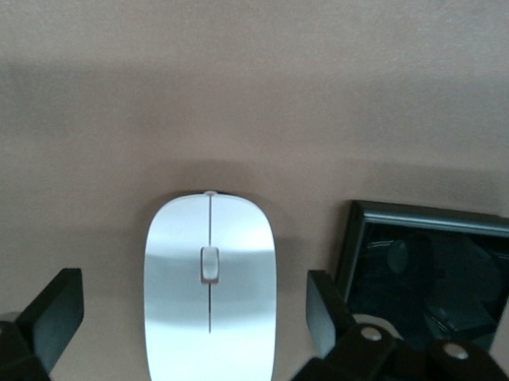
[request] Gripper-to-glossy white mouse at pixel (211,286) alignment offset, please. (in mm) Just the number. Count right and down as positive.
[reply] +7, -6
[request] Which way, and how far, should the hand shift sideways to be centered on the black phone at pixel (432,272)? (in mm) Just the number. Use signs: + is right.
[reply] +101
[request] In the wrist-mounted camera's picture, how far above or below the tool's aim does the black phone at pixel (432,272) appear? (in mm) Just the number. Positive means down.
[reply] -11
